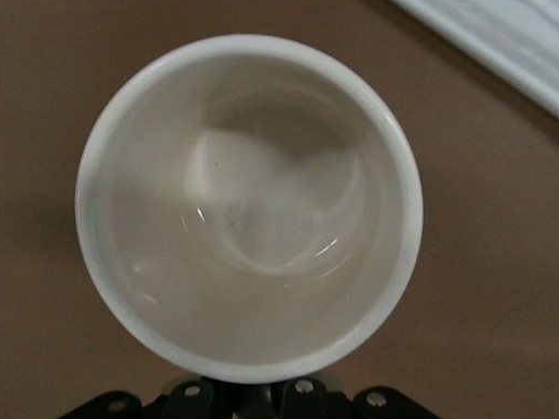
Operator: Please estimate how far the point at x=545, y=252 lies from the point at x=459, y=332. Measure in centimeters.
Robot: ~6.0 cm
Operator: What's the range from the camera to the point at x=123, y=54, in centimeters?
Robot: ~23.4 cm
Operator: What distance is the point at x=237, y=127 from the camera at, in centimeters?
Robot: ~18.6 cm
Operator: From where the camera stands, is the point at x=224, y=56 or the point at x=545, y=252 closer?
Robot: The point at x=224, y=56
